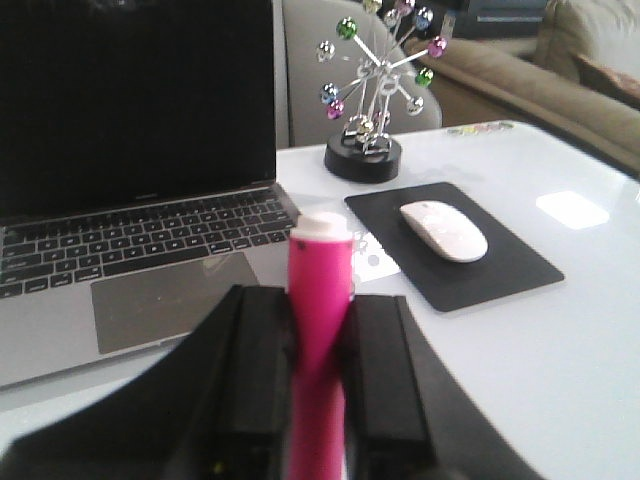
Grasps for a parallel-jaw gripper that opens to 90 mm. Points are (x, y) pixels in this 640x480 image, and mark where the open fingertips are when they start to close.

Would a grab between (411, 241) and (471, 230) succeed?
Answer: Yes

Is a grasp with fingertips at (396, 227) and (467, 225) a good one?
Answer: Yes

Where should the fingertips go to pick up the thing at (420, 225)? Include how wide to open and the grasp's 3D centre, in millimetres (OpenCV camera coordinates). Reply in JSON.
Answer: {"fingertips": [[421, 254], [492, 250]], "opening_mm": 83, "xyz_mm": [146, 37, 524]}

